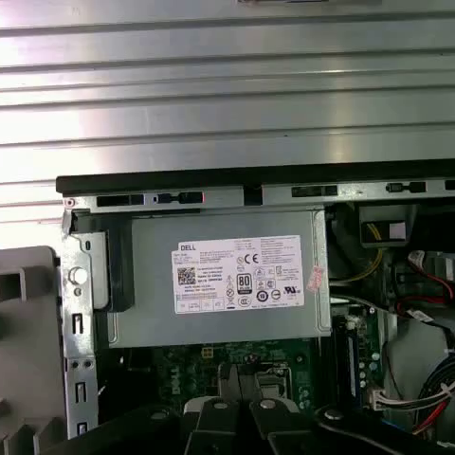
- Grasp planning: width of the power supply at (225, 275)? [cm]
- ~10.8 cm
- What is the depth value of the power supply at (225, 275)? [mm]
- ~225 mm
